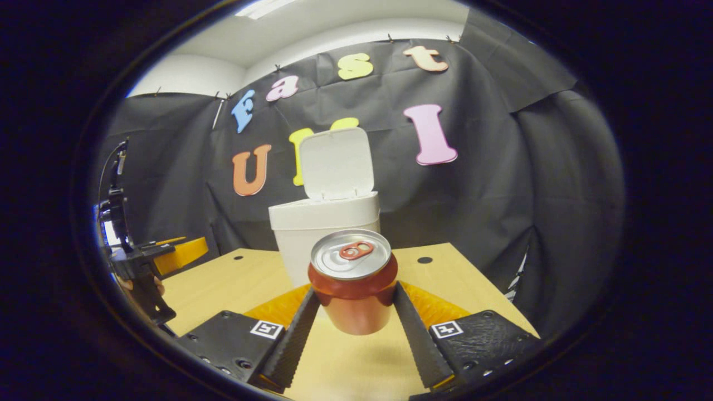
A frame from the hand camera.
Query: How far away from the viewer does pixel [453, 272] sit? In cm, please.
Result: 42 cm.
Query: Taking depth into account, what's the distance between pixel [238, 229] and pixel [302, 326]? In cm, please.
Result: 104 cm.
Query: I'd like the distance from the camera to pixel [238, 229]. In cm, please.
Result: 87 cm.
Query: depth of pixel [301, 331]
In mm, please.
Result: 74 mm.
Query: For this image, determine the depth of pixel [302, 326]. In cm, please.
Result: 8 cm.
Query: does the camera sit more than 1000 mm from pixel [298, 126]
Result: No.
